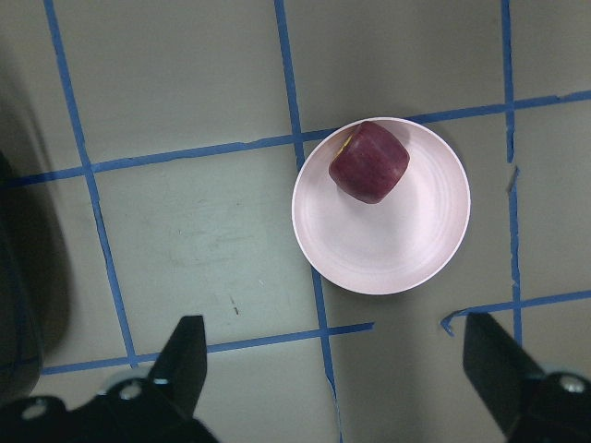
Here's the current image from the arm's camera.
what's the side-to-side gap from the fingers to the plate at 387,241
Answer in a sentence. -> To be in line with the plate at 387,241, the fingertips should slide 7.8 cm to the right.
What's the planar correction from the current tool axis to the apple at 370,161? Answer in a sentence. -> In the gripper's own frame, pointing the fingers straight at the apple at 370,161 calls for a shift of 4.7 cm to the right and 4.0 cm up.
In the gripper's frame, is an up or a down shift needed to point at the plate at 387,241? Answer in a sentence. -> In the gripper's frame, the vertical direction toward the plate at 387,241 is down.
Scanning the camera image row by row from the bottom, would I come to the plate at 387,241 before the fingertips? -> No.
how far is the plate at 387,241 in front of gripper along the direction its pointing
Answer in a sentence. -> In the pointing direction, the distance still to close between the jaws and the plate at 387,241 is 33.8 cm.
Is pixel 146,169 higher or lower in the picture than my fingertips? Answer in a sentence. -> Pixel 146,169 is higher in the picture.
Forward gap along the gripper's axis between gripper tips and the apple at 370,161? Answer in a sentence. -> To be level with the apple at 370,161, the gripper must still advance 26.6 cm.
